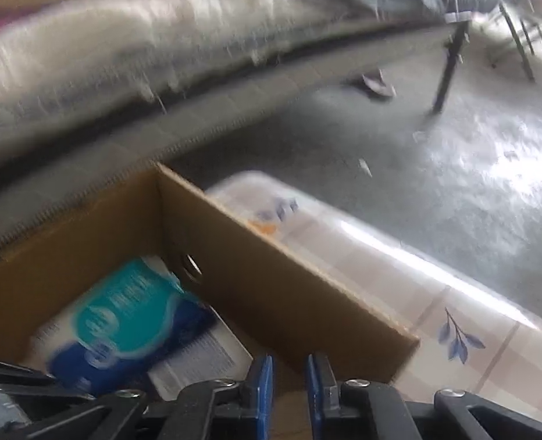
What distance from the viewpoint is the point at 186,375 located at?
0.247m

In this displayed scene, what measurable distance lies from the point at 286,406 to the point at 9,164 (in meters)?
0.465

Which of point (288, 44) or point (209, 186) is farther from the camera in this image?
point (209, 186)

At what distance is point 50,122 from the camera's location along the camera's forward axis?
1.462ft

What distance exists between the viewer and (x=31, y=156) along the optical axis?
1.680 ft

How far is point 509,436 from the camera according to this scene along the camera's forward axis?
0.065 m

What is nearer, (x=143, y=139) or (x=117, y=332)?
(x=117, y=332)

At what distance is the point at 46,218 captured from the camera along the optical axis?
23.89 inches

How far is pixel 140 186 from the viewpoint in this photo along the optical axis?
0.286 m

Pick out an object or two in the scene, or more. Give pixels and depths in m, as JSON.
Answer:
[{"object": "wipes pack", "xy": [125, 323], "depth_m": 0.263}, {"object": "flowered cloth", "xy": [497, 346], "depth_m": 0.307}]

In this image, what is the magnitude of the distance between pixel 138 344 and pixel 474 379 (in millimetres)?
244

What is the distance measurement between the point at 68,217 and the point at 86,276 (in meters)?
0.044

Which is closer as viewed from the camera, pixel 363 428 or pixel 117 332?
pixel 363 428

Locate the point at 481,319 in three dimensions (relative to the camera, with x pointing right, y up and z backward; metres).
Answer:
(0.176, -0.081, -0.327)

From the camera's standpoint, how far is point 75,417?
72mm

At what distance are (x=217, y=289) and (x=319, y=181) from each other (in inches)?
31.76

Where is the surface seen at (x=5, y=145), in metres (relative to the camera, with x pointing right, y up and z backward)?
(-0.303, 0.092, -0.426)

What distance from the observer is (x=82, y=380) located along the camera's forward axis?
0.236 m
